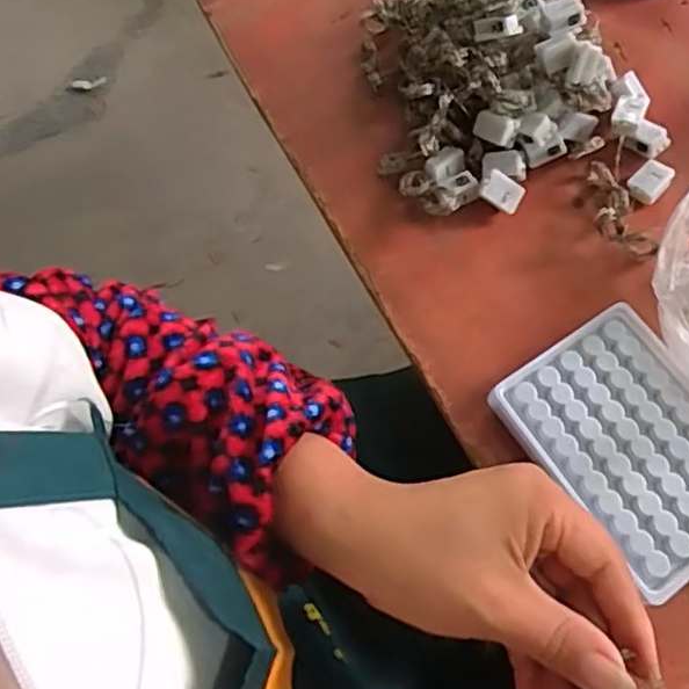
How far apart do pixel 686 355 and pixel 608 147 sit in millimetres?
157

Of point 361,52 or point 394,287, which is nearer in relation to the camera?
point 394,287

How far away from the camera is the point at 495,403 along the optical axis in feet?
1.312

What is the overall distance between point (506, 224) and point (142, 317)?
227mm

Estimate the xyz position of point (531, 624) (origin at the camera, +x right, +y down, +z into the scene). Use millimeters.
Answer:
(72, 105, 284)

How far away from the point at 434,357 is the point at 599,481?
0.115 meters

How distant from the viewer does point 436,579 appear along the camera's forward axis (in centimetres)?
28.9

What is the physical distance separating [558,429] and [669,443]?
0.058 m

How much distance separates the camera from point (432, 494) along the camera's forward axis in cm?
31.1

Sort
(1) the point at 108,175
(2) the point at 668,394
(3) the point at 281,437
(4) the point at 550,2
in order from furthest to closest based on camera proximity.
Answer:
1. (1) the point at 108,175
2. (4) the point at 550,2
3. (2) the point at 668,394
4. (3) the point at 281,437

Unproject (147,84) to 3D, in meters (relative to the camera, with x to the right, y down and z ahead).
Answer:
(-0.324, -0.434, 1.211)

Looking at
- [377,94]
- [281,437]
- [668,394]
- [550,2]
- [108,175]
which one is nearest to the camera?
[281,437]

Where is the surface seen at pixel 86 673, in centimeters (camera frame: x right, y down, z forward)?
(-8.3, 10.6, 26.9)

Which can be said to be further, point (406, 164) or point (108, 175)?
point (108, 175)

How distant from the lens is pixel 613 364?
0.393 meters

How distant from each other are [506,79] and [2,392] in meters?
0.338

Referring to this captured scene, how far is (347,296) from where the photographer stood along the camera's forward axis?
1.021 metres

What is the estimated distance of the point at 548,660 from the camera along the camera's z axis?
28.6 centimetres

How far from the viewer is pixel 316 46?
53.3 centimetres

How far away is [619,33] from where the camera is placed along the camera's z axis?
1.634 feet

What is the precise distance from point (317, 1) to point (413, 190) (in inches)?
8.28

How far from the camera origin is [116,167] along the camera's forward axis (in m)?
1.157

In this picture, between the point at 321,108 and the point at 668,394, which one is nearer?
the point at 668,394
